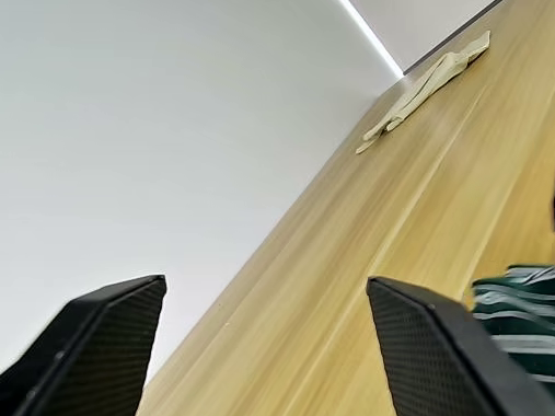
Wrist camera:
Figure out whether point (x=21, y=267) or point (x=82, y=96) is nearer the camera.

point (x=21, y=267)

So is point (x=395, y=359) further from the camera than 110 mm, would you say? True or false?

false

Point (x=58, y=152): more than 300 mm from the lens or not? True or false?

true

